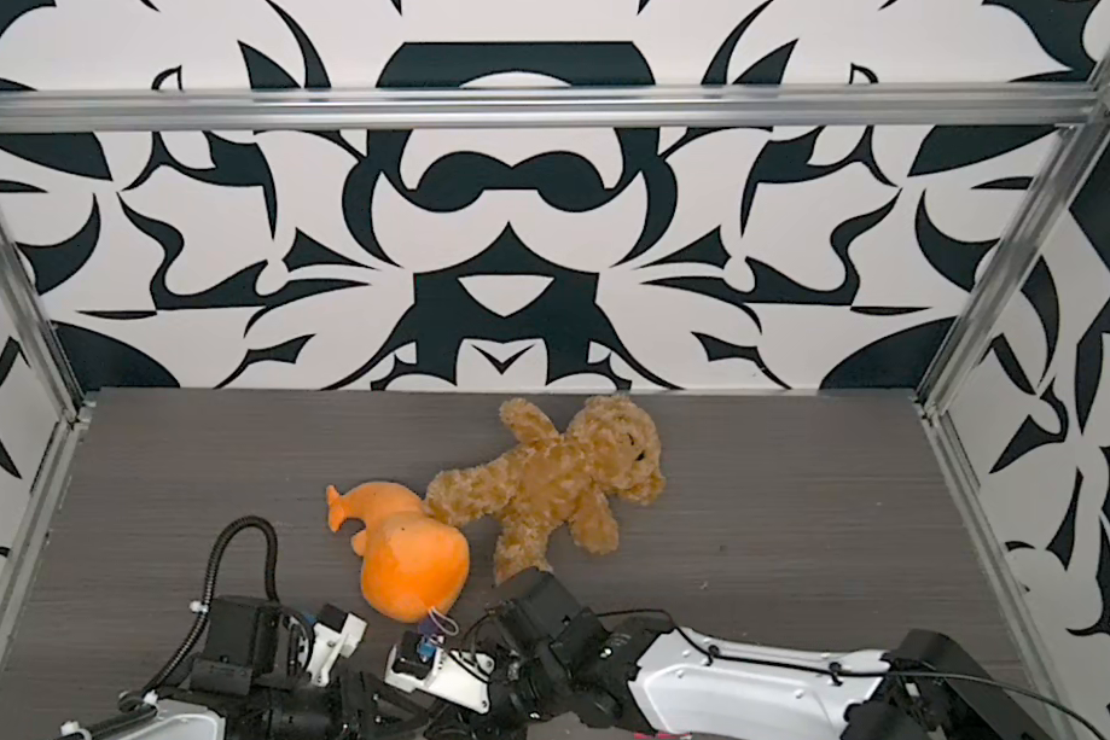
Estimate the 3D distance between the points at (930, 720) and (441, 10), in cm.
75.0
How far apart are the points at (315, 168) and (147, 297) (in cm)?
28.7
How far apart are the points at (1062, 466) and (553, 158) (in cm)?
65.7
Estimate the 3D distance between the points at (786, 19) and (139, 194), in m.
0.704
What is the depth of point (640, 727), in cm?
66.3
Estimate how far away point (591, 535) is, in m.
1.057
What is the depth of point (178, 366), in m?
1.226
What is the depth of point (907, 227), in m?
1.075
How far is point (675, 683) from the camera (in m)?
0.624
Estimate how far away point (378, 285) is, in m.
1.139
